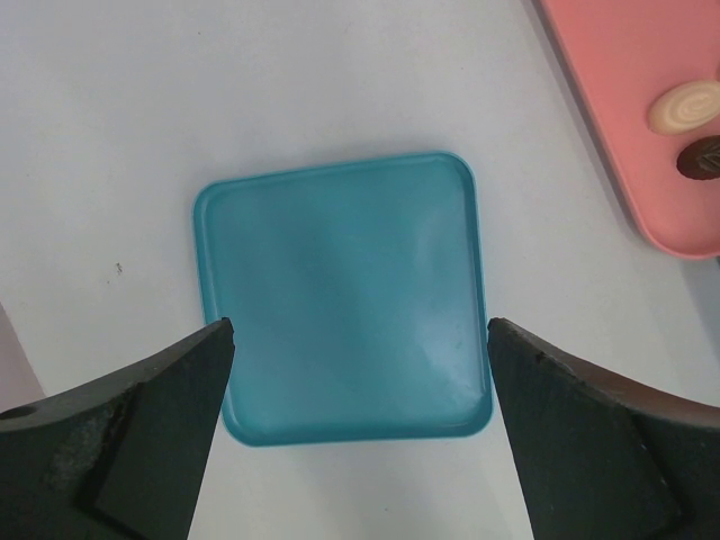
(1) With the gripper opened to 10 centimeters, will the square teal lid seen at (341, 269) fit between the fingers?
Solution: No
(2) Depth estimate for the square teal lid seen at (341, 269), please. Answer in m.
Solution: 0.297
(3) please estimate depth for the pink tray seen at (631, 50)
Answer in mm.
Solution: 255
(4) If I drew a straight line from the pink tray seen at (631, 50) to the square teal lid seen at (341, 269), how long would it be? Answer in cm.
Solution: 21.9
